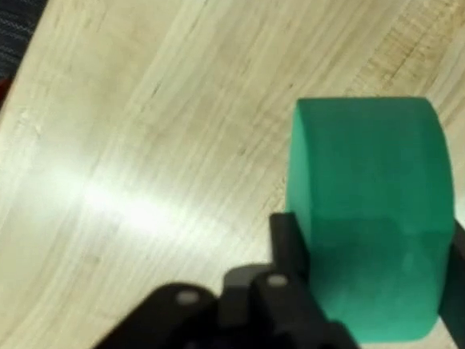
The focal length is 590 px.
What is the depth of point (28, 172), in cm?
30.1
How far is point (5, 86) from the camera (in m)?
1.30
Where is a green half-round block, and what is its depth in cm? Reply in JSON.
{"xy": [371, 191], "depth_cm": 14.6}
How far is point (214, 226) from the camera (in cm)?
30.8
